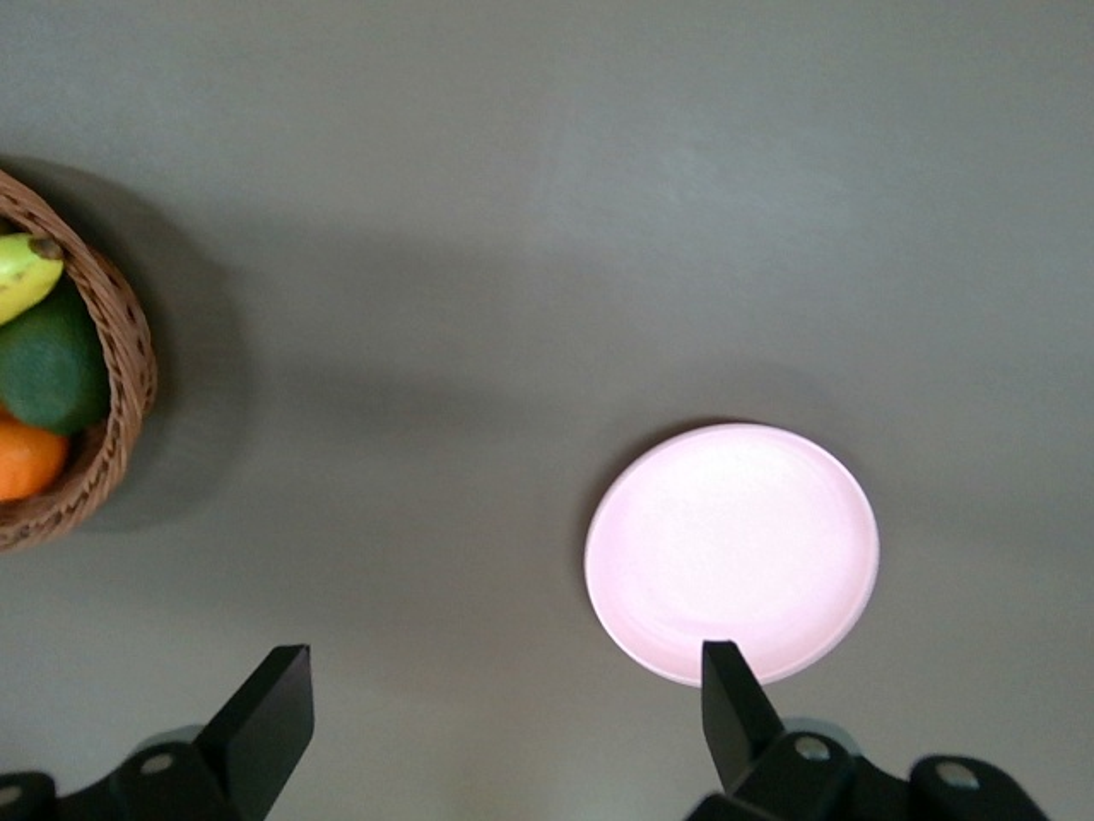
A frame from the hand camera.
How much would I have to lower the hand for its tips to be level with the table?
28.8 cm
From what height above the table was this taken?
42.9 cm
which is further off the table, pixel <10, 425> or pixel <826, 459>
pixel <10, 425>
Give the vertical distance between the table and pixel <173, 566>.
0.0 cm
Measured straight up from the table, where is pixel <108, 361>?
7.1 cm
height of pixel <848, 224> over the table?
0.0 cm
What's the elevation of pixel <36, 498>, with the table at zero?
5.0 cm
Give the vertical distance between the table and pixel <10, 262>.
9.8 cm
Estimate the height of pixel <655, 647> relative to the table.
1.8 cm
